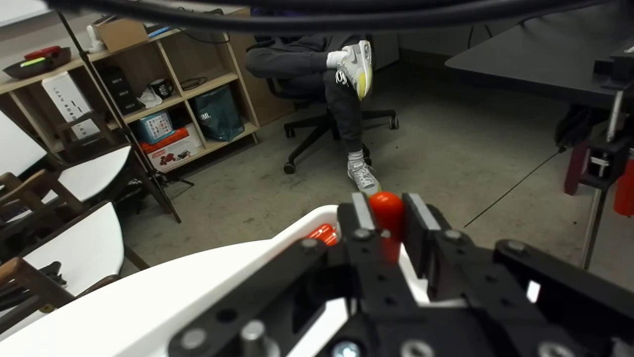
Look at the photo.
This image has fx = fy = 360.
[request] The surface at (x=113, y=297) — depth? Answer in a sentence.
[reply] Measured from the camera, the surface at (x=113, y=297) is 45 centimetres away.
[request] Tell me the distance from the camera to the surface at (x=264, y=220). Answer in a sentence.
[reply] The camera is separated from the surface at (x=264, y=220) by 174 centimetres.
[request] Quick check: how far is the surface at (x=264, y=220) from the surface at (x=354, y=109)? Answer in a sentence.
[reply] The surface at (x=264, y=220) and the surface at (x=354, y=109) are 67 centimetres apart.
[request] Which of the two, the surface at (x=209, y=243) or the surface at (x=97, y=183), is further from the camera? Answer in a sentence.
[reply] Of the surface at (x=209, y=243) and the surface at (x=97, y=183), the one sitting further away is the surface at (x=209, y=243).
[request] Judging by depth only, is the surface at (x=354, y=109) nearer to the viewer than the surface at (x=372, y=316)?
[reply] No.
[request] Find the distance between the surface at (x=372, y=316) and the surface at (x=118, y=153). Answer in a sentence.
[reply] The straight-line distance between the surface at (x=372, y=316) and the surface at (x=118, y=153) is 181 centimetres.
